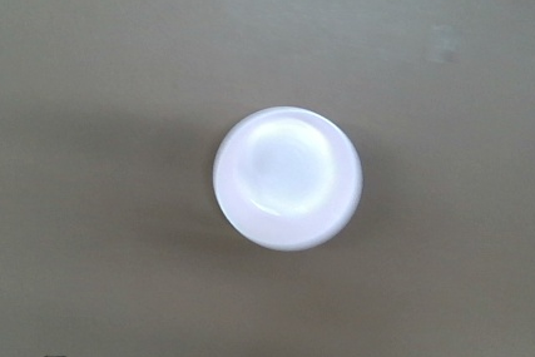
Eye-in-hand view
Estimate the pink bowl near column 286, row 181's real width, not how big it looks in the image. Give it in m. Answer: 0.13
